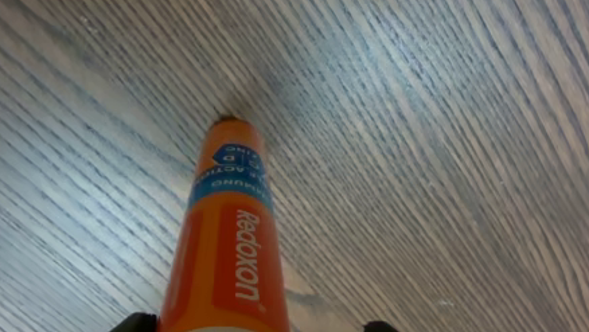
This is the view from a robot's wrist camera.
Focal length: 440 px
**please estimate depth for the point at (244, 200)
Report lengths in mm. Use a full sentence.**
The point at (244, 200) lies at roughly 118 millimeters from the camera.

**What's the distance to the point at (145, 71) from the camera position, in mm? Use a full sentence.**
As far as I can tell, the point at (145, 71) is 172 millimeters from the camera.

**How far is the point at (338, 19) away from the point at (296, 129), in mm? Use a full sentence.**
The actual distance between the point at (338, 19) and the point at (296, 129) is close to 47 millimeters.

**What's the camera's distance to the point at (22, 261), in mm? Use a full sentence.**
In camera coordinates, the point at (22, 261) has a depth of 197 millimeters.

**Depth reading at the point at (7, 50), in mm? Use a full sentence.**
From the viewpoint of this photo, the point at (7, 50) is 163 millimeters away.

